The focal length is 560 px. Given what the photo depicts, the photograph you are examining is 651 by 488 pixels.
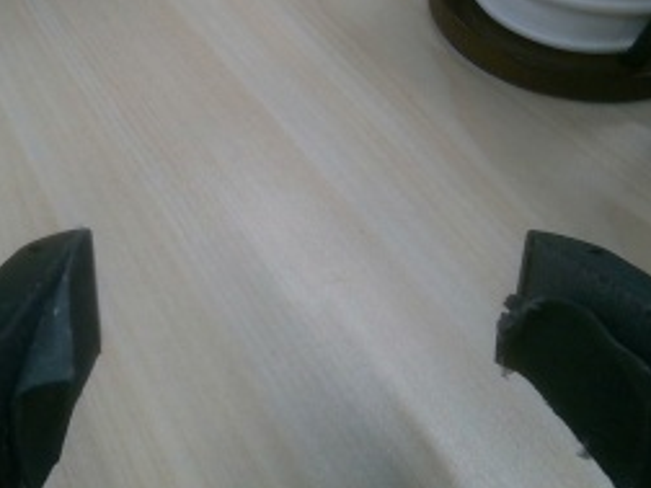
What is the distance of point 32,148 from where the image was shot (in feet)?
0.61

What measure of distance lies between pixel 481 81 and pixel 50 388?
0.604 feet

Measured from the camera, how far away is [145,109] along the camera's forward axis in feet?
0.65

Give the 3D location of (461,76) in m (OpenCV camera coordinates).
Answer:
(0.049, -0.062, 0.211)

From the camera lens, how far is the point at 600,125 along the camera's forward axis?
20.0cm

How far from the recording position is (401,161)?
7.43 inches

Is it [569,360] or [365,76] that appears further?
[365,76]

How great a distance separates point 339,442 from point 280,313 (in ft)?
0.12

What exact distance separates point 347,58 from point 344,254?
8.7 centimetres

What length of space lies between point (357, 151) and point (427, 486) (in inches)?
4.08

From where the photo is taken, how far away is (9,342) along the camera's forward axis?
6.3 cm

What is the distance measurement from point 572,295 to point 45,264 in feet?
0.26

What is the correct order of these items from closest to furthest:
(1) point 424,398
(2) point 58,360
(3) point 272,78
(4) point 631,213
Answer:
(2) point 58,360 < (1) point 424,398 < (4) point 631,213 < (3) point 272,78

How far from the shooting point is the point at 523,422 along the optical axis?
0.480ft

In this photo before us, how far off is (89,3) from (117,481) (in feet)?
0.65

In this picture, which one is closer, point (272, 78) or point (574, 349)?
point (574, 349)

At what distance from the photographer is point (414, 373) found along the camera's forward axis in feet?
0.50

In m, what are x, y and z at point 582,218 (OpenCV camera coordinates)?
(0.076, -0.008, 0.179)

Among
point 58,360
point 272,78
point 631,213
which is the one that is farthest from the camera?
point 272,78

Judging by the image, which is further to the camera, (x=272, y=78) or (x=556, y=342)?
(x=272, y=78)

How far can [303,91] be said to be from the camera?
20.5cm

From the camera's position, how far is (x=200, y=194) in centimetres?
17.9

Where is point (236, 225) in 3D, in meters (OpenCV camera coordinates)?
(-0.028, -0.006, 0.173)
